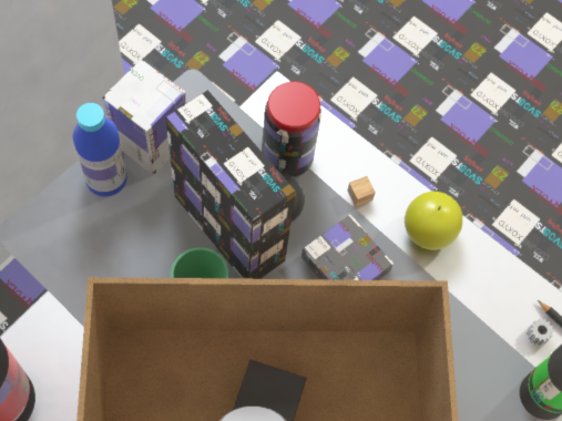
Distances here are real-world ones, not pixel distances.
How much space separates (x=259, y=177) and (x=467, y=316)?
1.135 feet

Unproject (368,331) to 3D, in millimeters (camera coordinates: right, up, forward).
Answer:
(106, -147, 1208)

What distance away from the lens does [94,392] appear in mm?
1064

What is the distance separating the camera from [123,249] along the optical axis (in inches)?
48.74

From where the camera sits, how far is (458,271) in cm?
124.9

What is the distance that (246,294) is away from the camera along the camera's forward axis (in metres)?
1.077

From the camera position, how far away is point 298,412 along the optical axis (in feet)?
3.820

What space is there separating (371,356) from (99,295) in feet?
1.109

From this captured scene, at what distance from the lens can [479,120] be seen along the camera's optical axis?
210.8cm

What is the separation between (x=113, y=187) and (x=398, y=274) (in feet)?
1.221

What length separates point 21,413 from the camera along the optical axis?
1114 millimetres

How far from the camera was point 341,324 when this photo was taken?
1.179 m

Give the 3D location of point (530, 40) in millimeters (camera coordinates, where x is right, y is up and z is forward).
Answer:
(551, 376, 2196)

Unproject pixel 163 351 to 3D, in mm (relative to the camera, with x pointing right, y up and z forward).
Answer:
(-140, -168, 1186)

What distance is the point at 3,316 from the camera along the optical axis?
6.182ft
